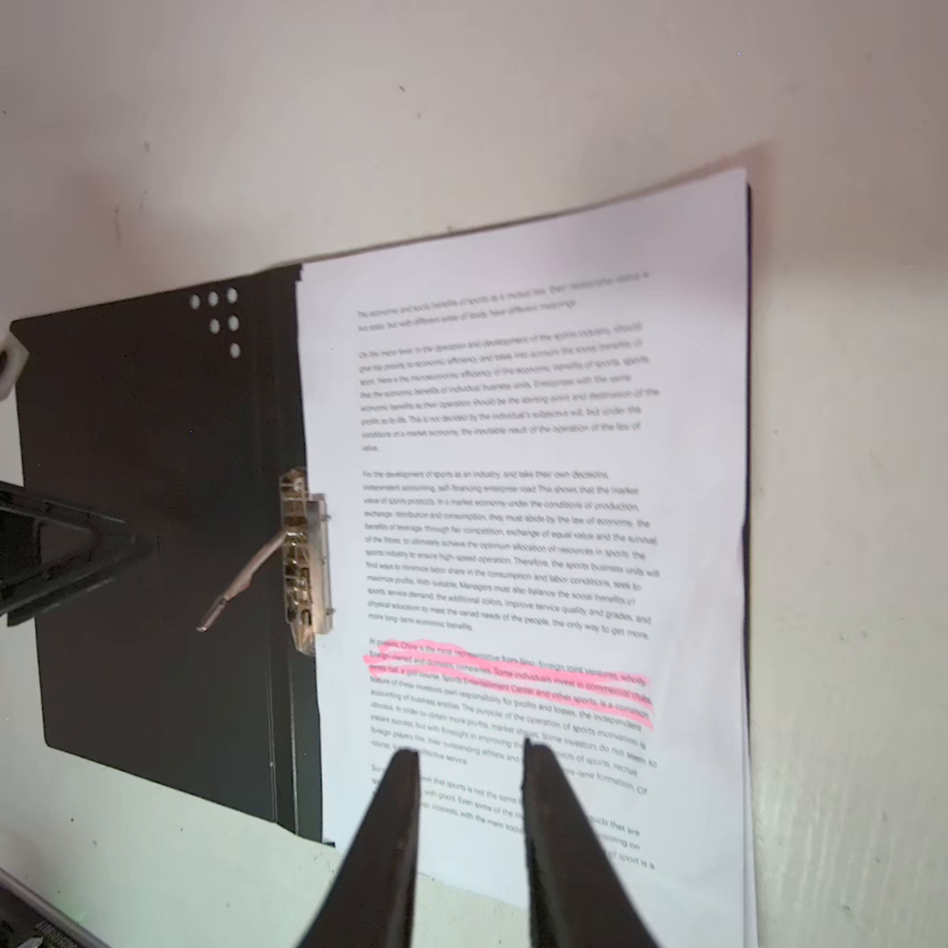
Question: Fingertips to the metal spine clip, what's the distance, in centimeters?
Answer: 22.6

